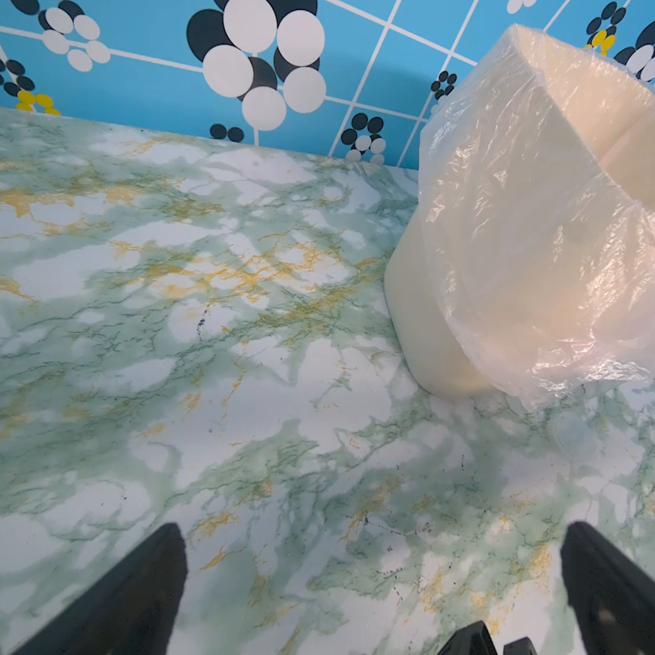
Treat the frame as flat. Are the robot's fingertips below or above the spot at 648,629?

Above

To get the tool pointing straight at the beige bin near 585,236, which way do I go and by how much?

Right 12.4 cm; up 2.9 cm

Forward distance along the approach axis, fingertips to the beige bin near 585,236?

15.5 cm

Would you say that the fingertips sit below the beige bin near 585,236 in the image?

Yes

